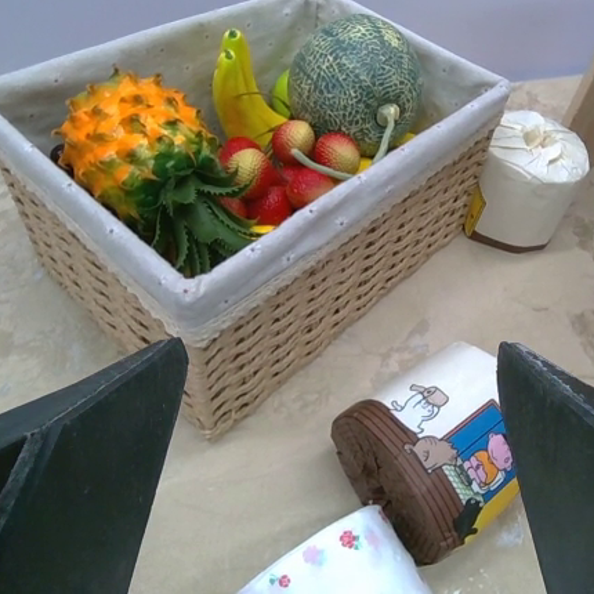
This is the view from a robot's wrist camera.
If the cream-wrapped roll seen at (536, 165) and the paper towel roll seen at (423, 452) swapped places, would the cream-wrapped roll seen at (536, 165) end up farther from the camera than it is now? no
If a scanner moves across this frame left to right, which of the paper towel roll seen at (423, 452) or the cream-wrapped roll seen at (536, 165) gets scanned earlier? the paper towel roll
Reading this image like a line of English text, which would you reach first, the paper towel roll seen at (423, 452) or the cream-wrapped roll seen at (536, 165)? the paper towel roll
